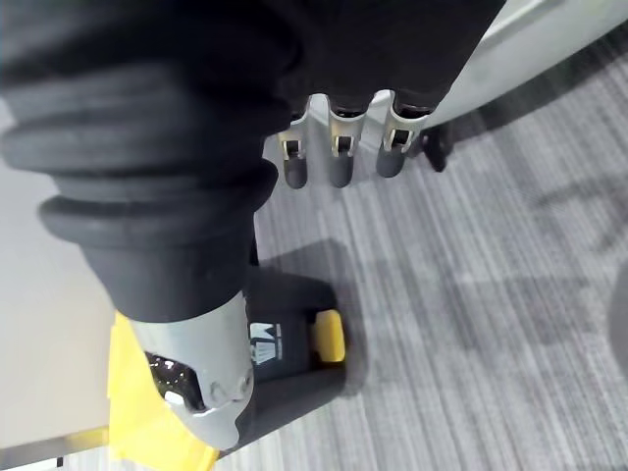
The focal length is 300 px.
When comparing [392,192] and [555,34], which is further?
[392,192]

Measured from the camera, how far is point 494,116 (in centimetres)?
57.9

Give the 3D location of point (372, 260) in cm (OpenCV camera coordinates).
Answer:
(16.0, 3.5, 71.0)

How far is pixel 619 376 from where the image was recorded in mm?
402

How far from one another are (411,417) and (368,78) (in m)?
0.673

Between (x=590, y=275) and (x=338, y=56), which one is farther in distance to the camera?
(x=590, y=275)

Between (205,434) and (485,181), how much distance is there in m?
0.644

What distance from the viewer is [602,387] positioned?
41.2cm

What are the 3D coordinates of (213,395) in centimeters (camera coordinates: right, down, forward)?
(-2.3, 3.7, 7.2)

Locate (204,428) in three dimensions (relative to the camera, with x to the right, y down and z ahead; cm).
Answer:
(-2.6, 4.8, 7.7)

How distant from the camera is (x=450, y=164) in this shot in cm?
62.1

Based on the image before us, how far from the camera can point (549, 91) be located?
20.53 inches

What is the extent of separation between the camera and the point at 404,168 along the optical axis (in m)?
0.691

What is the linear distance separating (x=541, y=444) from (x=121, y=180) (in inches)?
25.35

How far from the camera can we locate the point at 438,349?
0.577 meters

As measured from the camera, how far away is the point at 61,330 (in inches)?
21.88

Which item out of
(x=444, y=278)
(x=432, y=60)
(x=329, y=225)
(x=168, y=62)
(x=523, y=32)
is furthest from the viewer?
(x=329, y=225)

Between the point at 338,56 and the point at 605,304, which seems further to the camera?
the point at 605,304

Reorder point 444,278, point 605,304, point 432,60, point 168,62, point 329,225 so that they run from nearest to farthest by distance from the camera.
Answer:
1. point 168,62
2. point 432,60
3. point 605,304
4. point 444,278
5. point 329,225

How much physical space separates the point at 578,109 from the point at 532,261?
26.8cm

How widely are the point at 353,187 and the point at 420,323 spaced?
0.375 metres

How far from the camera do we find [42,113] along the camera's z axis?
0.040 metres

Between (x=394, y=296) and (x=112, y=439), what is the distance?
598 millimetres
